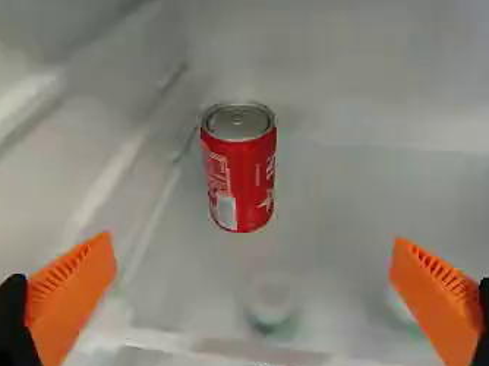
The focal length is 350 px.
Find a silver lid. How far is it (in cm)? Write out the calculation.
Position in the image: (229, 122)
Edge pixels: (202, 122), (274, 122)
Apparent span = 274 - 202 = 72 px
Actual span ~ 5.4 cm
Distance = focal length * actual span / apparent span = 350 * 5.4 / 72 = 26.3 cm
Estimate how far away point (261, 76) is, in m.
0.388
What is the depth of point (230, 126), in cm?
25.6
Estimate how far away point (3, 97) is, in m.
0.153
